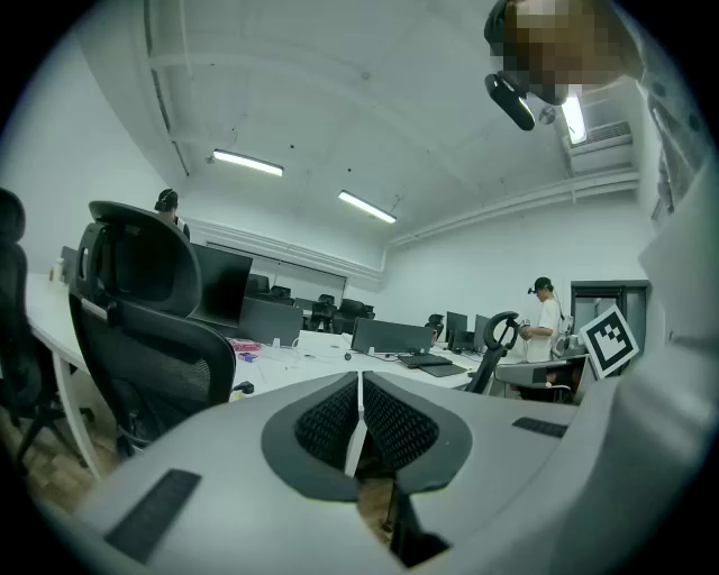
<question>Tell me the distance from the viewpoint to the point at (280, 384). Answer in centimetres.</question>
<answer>51.6 centimetres</answer>
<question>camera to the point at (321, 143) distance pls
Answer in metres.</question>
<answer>2.201 metres</answer>
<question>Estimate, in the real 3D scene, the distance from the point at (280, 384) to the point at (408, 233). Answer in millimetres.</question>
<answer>4056 millimetres</answer>
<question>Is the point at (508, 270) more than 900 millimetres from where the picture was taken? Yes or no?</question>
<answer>yes</answer>
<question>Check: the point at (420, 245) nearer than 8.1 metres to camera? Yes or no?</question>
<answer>yes</answer>
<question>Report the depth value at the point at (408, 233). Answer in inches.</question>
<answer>153.0 inches</answer>
